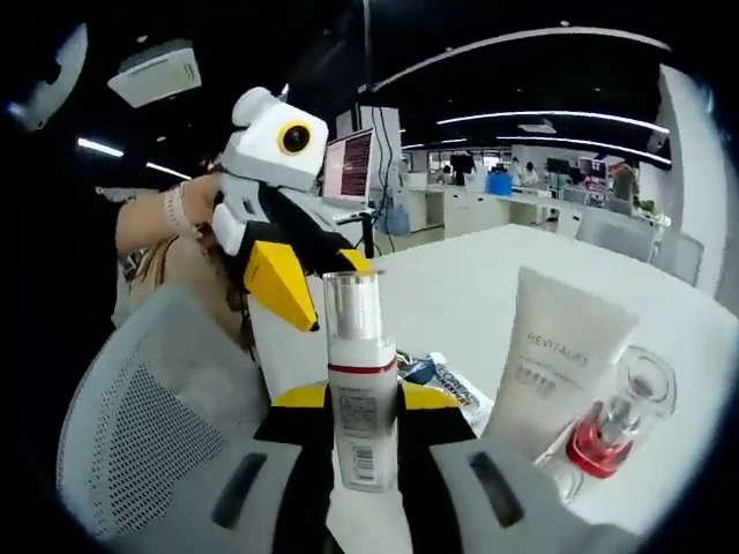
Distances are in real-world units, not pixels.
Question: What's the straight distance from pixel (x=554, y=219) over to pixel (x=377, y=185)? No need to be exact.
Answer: Around 3527 mm

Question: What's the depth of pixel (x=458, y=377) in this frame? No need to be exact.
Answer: Around 260 mm

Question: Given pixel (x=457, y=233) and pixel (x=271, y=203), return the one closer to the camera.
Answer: Pixel (x=271, y=203)

